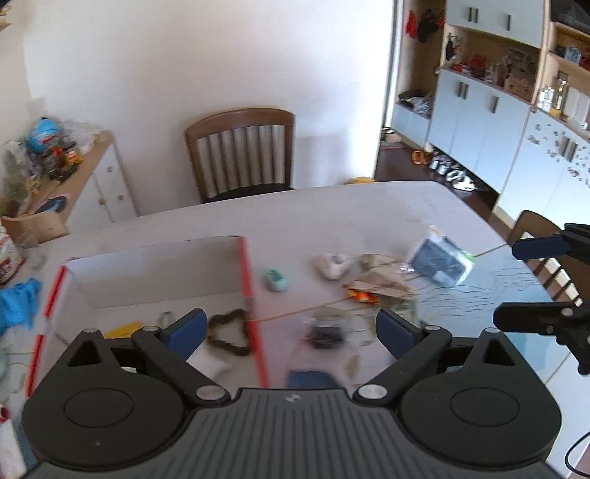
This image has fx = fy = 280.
<question>Which is the more faraway one, point (341,135) or point (182,464)? Reply in plain English.</question>
<answer>The farther one is point (341,135).</answer>
<question>point (226,348) further than 200 millimetres from cam
Write 1 for yes and 0 for no.</question>
<answer>1</answer>
<question>the depth at point (297,381)? A rough figure will do. Reply in plain English.</question>
<answer>Estimated at 311 millimetres.</answer>
<question>Find the distance between point (367,238) and the camera. A rough figure will do. Reply in plain English.</question>
<answer>It's roughly 500 millimetres from the lens.</answer>
<question>Need depth of point (370,104) from the camera. A rough figure will do. Reply in plain English.</question>
<answer>Depth: 1208 millimetres.</answer>
<question>Along the viewing direction, how far away is point (201,306)? A rough figure will do. Reply in plain English.</question>
<answer>Looks like 384 millimetres.</answer>
